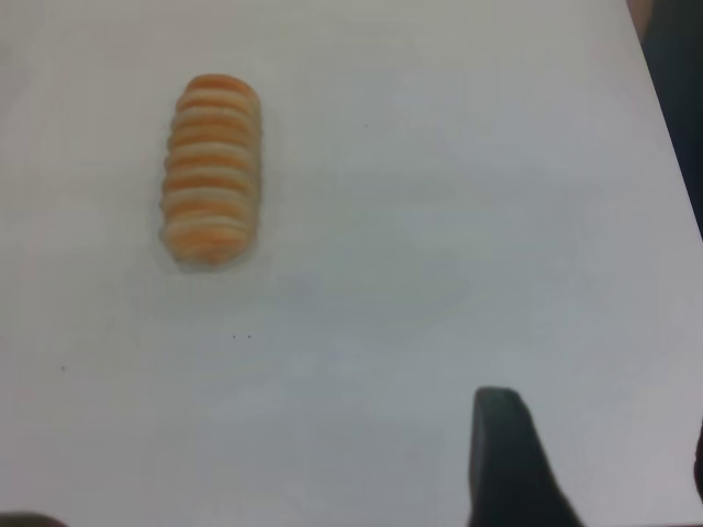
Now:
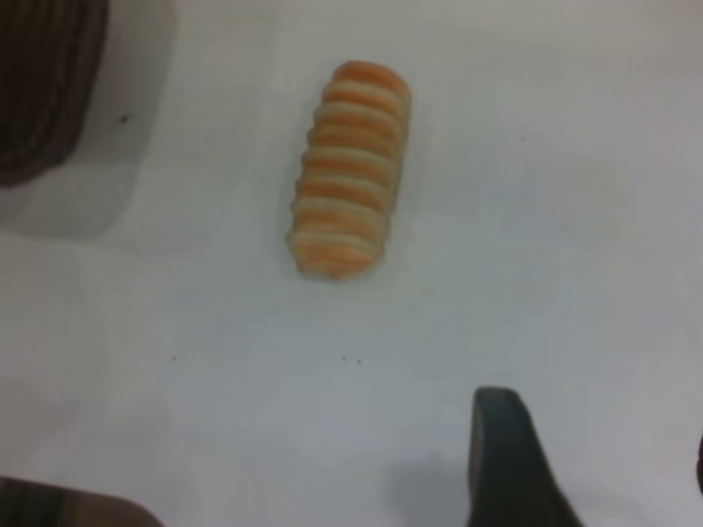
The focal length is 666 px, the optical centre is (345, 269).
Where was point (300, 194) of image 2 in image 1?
[167, 192]
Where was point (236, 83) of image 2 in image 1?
[98, 114]
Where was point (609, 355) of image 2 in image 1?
[469, 294]
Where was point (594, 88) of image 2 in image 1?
[418, 83]
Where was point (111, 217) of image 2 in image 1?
out of view
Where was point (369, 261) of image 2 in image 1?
[242, 240]
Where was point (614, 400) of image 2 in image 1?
[480, 330]
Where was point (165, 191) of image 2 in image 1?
[37, 214]
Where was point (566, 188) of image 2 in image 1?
[409, 164]
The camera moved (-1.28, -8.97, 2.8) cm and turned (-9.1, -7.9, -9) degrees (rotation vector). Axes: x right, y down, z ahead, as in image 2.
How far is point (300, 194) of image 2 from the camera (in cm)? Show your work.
Same point in image 1: (167, 192)
Lens distortion: small
Corrected for the turn = (167, 192) rotated by (9.1, 7.9, 9) degrees = (280, 65)
Parallax in y = 65 - 194 = -129 px
Pixels from centre = 65 - 269 = -204 px
Depth = (focal length · move down - pixels from centre · move ahead) / parallax = (666 · (-8.97) - (-204) · 2.8) / (-129) = (-5974.02 - (-571.2)) / (-129) = -5402.82 / (-129) = 41.9 cm
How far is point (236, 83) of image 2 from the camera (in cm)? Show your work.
Same point in image 1: (98, 114)
Lens distortion: small
Corrected for the turn = (98, 114) rotated by (9.1, 7.9, 9) degrees = (223, -25)
Parallax in y = -25 - 83 = -108 px
Pixels from centre = -25 - 269 = -294 px
Depth = (focal length · move down - pixels from centre · move ahead) / parallax = (666 · (-8.97) - (-294) · 2.8) / (-108) = (-5974.02 - (-823.2)) / (-108) = -5150.82 / (-108) = 47.7 cm
